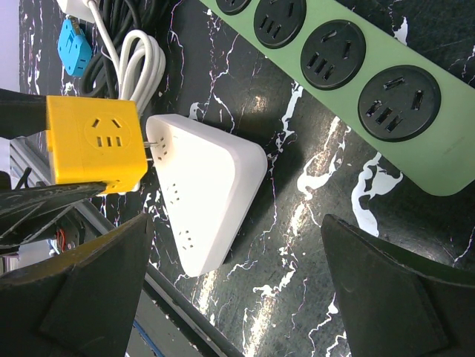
Left/right offset of the green power strip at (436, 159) with respect to the end effector in centimeters?

9.3 cm to the right

Left/right offset of the white triangular socket adapter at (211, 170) with respect to the end effector in centimeters?

1.8 cm to the left

Left/right offset of the yellow plug with respect to the end effector in centimeters?

9.8 cm to the left

What distance is the green power strip from the camera at in centimeters?

around 13.4 cm

